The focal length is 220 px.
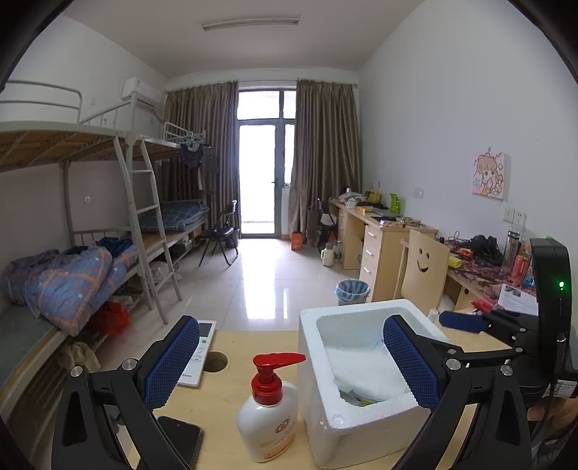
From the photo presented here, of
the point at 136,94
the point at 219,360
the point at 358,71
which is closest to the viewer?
the point at 219,360

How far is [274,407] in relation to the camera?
163 millimetres

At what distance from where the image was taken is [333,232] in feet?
9.71

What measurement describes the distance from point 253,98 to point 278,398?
4011 mm

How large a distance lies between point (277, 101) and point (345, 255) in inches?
108.38

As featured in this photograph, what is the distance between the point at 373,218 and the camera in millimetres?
1901

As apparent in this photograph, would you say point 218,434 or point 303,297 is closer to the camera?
point 218,434

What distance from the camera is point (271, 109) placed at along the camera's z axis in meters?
3.15

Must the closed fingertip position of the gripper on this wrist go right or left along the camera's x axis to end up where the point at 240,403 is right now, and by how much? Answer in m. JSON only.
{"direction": "left", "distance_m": 0.079}

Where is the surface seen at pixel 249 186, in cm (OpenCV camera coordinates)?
(-67.9, -107.9, 353.8)

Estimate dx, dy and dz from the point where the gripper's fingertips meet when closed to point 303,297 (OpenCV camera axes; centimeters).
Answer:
(12.1, 38.3, 189.6)

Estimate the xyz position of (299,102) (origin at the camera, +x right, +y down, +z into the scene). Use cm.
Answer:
(13.4, -237.9, 296.1)

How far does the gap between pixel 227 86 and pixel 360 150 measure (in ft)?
8.10

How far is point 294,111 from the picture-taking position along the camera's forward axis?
10.365ft

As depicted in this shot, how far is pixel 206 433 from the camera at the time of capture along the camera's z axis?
8.85 inches

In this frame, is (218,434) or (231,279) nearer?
(218,434)

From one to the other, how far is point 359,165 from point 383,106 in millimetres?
1129

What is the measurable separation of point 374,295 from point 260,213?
2.51 m

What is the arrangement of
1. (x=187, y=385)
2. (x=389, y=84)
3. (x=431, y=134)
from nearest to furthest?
(x=187, y=385)
(x=431, y=134)
(x=389, y=84)

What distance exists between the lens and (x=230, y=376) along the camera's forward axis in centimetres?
34.3

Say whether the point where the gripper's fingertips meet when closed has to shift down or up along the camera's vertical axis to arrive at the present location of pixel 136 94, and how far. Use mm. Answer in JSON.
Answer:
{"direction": "up", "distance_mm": 1270}

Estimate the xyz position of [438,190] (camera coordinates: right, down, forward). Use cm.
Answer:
(124.4, -51.5, 152.4)

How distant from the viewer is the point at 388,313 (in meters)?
0.29

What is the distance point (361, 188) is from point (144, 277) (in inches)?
126.92

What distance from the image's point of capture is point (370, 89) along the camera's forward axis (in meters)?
2.50

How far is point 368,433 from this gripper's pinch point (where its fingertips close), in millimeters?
139
